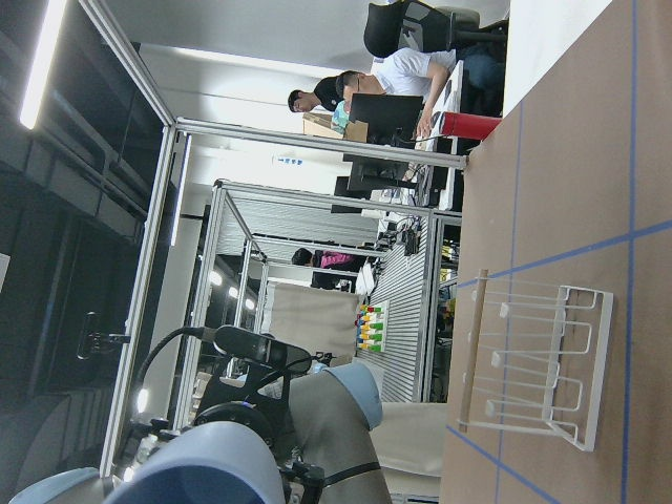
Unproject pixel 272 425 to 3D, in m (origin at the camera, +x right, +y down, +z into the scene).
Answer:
(-0.056, 0.153, 0.424)

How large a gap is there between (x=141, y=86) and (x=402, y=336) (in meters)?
1.53

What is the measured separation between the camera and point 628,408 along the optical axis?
0.62 m

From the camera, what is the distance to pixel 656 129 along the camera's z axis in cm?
63.1

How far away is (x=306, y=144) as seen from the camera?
1457 millimetres

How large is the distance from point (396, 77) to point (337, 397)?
8.156 feet

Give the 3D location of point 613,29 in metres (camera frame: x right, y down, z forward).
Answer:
(0.437, -0.348, 0.759)

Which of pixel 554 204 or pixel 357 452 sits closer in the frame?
pixel 357 452

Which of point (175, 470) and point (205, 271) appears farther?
point (205, 271)

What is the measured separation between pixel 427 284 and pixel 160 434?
1704mm

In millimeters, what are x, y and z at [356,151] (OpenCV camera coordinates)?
(60, -295, 1449)

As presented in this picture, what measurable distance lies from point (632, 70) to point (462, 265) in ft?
2.56

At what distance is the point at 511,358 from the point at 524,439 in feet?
0.56

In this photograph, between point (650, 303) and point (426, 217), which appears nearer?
point (650, 303)

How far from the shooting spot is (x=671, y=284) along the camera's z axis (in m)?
0.57

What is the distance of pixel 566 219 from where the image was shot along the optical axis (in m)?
0.84

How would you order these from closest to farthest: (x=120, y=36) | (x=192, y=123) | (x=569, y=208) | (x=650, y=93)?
(x=650, y=93)
(x=569, y=208)
(x=120, y=36)
(x=192, y=123)

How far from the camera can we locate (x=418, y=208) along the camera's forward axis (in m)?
2.05

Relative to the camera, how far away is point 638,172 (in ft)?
2.16

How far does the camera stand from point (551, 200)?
2.963ft

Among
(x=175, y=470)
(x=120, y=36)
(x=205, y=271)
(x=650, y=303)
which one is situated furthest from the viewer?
(x=205, y=271)

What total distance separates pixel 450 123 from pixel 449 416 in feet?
2.66

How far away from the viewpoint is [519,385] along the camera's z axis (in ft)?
3.11
